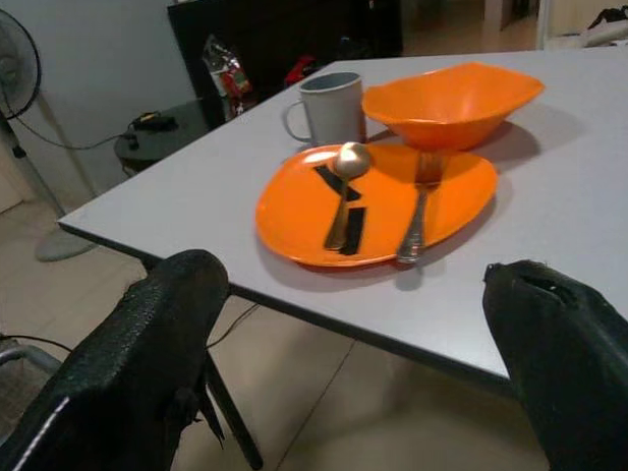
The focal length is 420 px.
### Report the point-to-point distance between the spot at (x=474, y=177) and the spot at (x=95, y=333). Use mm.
384 millimeters

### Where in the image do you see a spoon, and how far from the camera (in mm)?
(x=344, y=169), 453 millimeters

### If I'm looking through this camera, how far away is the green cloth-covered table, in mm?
I can't find the green cloth-covered table in this picture.

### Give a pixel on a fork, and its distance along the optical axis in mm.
(x=418, y=205), 365 millimeters

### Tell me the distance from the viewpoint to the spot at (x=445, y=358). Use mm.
254 millimeters

